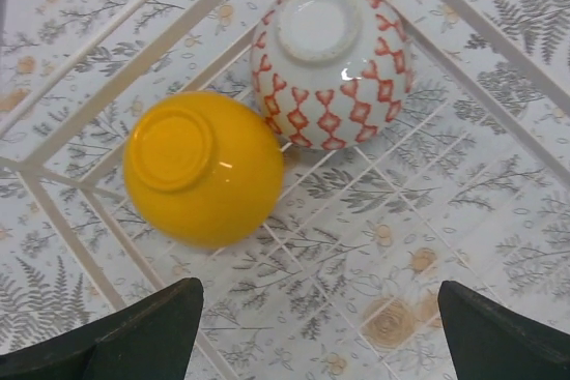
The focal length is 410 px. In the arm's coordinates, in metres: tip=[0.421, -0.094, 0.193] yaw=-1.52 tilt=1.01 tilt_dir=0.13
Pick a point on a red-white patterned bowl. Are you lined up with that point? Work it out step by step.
Red-white patterned bowl: pixel (330, 51)
Where the gripper would land if lowered vertically: (348, 292)
Offset right in the picture ~ -0.004 m
Offset up in the picture ~ 0.136 m
Picture right, in the arm's axes = (cos(yaw), sin(yaw)) = (cos(-1.52), sin(-1.52)) = (0.051, -0.999)
Picture up, in the arm's axes = (-sin(yaw), cos(yaw)) = (0.999, 0.051)
Move = offset right * picture right + offset up * picture up = -0.004 * (0.051, -0.999) + 0.136 * (0.999, 0.051) = (0.136, 0.011) m
New position = tip + move = (0.421, -0.094) + (0.136, 0.011) = (0.557, -0.083) m
Length of the move = sqrt(0.136**2 + 0.011**2) = 0.136 m
Lined up (within 0.02 m)? 0.136 >= 0.02, so no
